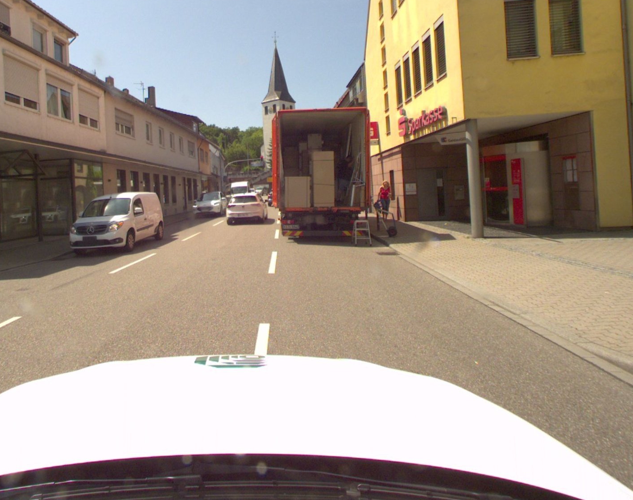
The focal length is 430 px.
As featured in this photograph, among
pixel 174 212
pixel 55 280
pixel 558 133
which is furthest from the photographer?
pixel 174 212

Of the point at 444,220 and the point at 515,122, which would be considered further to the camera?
the point at 444,220

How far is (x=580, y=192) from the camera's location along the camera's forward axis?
42.9ft

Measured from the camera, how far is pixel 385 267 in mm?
9091

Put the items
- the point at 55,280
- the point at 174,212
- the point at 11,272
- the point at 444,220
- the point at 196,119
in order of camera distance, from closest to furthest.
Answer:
the point at 55,280, the point at 11,272, the point at 444,220, the point at 174,212, the point at 196,119

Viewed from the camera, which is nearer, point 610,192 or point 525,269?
point 525,269

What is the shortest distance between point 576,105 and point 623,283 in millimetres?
6735

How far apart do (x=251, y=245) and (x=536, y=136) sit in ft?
38.4

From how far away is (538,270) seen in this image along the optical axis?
8.35m

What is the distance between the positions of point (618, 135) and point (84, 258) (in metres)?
14.1

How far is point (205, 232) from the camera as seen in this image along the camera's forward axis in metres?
16.8

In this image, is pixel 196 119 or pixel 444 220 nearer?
pixel 444 220

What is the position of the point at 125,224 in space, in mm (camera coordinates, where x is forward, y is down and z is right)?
(11787, -672, -5612)

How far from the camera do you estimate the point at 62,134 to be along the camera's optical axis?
15.0 metres

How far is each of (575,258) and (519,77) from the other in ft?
17.2

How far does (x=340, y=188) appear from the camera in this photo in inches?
602

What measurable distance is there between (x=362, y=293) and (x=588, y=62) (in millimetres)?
9585

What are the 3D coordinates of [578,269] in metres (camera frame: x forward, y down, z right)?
(8.31, 0.23, 4.12)

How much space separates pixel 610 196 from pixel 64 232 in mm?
18121

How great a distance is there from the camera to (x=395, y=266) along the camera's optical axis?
9305 millimetres

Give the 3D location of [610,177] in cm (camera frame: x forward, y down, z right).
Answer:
(1248, -190, 705)

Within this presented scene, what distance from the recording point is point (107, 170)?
19390mm

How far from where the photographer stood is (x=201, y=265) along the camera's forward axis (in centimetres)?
883
